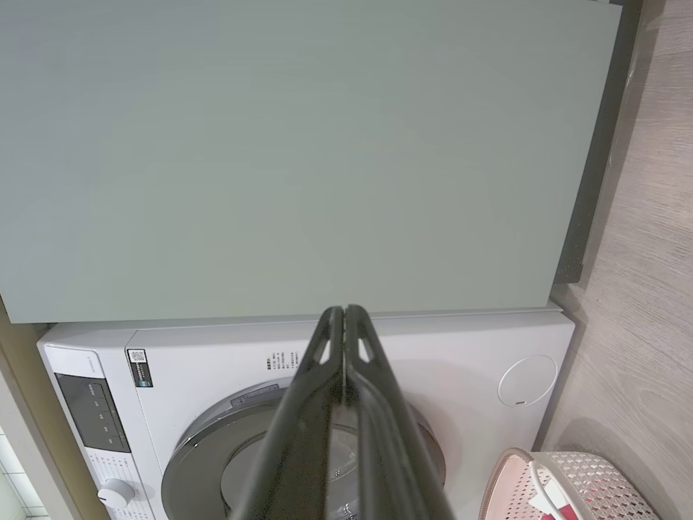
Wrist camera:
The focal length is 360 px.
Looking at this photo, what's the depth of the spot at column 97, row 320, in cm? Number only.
47
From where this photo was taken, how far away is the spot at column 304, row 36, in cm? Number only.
41
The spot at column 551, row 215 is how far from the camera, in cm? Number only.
52
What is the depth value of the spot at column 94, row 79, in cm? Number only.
39
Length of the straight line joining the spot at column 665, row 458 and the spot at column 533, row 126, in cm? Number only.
49
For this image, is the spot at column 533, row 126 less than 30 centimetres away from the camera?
no
